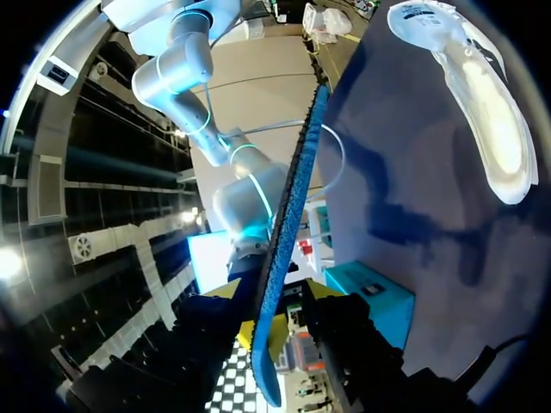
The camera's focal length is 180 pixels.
Operator: the spot at pixel (x=157, y=274) or the spot at pixel (x=250, y=128) nearer to camera
Robot: the spot at pixel (x=250, y=128)
Operator: Is the distance from the camera to the spot at pixel (x=263, y=79) smaller than the distance from the camera to the spot at pixel (x=141, y=130)? True or false?
Robot: true
Operator: If you stretched a string from the spot at pixel (x=316, y=64) straight to the spot at pixel (x=250, y=128), how long would it be in meters?
Robot: 1.41 m
Operator: The spot at pixel (x=225, y=70) or the spot at pixel (x=195, y=209), which one's closer?
Robot: the spot at pixel (x=225, y=70)
